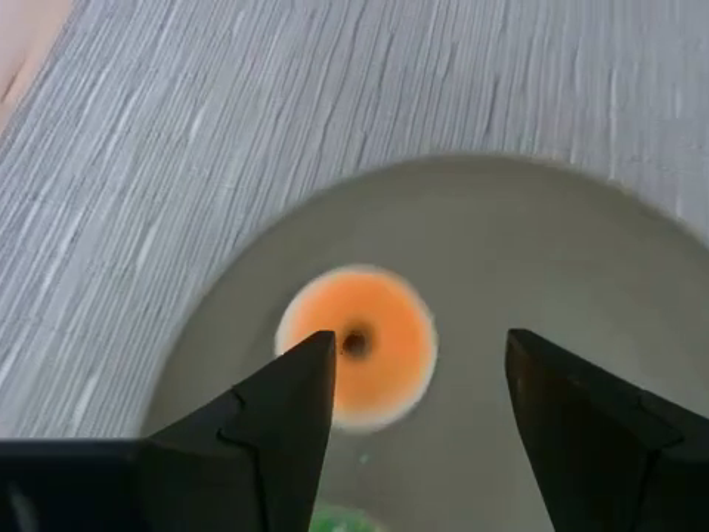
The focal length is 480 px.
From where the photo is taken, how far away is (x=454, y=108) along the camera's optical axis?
199 millimetres

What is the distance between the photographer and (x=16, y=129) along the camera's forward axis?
196 millimetres

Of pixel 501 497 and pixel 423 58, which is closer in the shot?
pixel 501 497

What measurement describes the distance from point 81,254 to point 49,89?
7.9 centimetres

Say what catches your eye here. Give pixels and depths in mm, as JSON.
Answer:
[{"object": "orange-iced donut", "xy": [355, 343], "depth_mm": 147}]

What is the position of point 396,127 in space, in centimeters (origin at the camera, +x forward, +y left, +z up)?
(19.5, -1.7, 5.6)

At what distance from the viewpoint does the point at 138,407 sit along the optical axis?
15.7 cm

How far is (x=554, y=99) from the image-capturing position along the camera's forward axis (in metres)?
0.20

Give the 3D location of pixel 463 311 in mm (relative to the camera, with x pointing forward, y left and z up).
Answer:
(161, -37, -15)

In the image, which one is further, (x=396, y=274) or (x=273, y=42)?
(x=273, y=42)

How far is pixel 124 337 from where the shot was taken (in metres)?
0.17

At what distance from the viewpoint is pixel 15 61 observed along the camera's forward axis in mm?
209

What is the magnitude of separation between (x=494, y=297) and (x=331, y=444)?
7.2 centimetres

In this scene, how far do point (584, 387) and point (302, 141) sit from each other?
150mm

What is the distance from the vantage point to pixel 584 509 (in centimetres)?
7.2

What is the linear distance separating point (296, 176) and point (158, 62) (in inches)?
3.25

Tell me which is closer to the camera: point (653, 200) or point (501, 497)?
point (501, 497)

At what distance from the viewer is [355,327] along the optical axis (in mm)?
148
